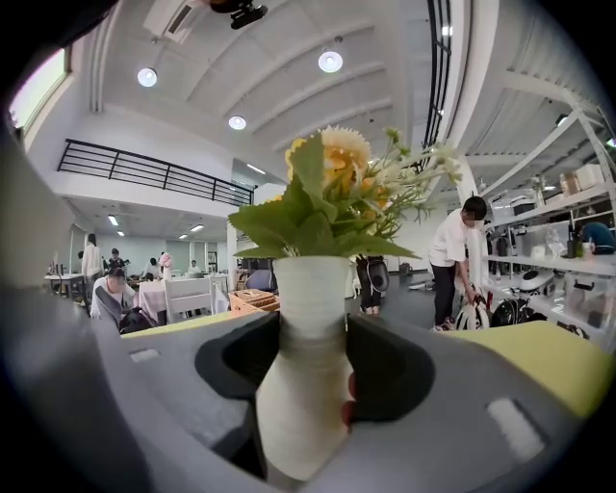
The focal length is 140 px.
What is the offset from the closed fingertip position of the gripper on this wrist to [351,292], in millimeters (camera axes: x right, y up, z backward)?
(870, -1009, -2882)

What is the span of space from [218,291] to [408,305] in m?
2.837

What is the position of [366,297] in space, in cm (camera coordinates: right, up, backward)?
(83.7, -83.1, -208.6)

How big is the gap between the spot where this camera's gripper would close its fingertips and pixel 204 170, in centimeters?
579.2

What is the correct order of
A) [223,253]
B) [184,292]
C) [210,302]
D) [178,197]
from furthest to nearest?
[223,253]
[178,197]
[210,302]
[184,292]

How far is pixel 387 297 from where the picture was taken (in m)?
2.784

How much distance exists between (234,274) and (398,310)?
4.362 m

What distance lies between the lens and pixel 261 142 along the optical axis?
5.784 meters

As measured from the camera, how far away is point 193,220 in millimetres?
4601

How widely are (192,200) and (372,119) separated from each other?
7228 millimetres

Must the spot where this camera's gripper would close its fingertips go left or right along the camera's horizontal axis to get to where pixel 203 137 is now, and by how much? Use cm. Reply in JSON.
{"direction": "left", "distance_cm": 380.8}

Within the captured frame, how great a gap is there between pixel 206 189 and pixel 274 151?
4.044 m

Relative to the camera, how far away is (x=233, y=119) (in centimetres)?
332.5

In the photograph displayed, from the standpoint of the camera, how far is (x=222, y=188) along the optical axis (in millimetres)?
4495

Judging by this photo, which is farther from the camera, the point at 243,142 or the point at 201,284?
the point at 243,142

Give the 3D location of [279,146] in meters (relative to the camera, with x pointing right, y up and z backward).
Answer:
(-1.533, 4.605, -6.176)

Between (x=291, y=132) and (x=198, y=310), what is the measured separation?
22.759ft

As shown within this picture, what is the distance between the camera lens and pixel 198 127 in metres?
3.551

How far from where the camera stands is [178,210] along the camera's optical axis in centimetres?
322.8

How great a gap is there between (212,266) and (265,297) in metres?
9.861

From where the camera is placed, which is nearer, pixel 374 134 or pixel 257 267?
pixel 257 267

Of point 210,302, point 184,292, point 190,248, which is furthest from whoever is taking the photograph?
point 190,248

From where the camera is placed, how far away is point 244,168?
5919mm

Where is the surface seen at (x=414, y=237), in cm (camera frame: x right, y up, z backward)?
(369.5, 19.9, -462.3)

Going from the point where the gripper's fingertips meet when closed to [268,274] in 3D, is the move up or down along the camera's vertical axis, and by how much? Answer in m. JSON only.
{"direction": "down", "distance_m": 0.356}

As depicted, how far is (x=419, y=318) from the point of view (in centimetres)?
165.3

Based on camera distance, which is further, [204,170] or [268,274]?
[204,170]
